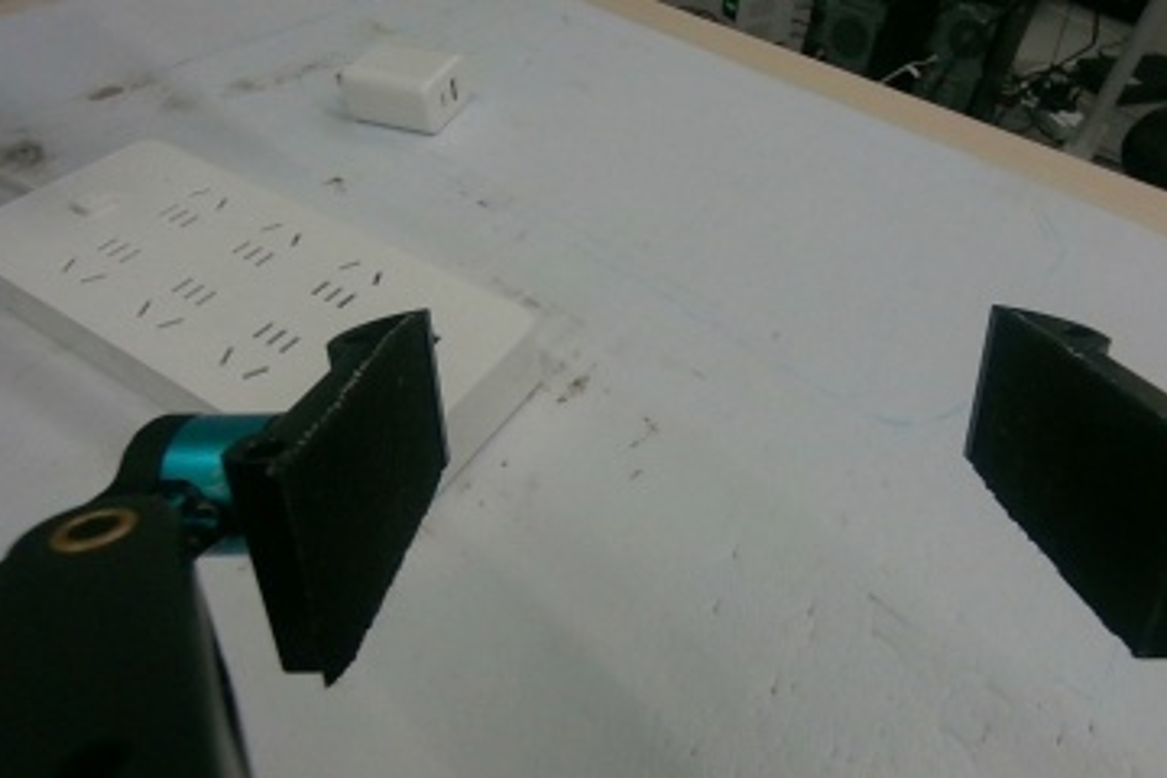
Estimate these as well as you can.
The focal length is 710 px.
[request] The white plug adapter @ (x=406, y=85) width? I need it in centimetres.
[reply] Roughly 4.3 centimetres.
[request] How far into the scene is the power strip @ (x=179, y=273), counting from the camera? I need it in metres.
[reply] Roughly 0.251 metres.
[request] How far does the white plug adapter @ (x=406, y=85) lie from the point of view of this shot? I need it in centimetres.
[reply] Roughly 35.8 centimetres.
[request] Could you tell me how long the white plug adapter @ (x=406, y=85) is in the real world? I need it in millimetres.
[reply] Roughly 65 millimetres.
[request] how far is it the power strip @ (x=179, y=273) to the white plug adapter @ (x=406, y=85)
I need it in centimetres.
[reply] Roughly 16.1 centimetres.
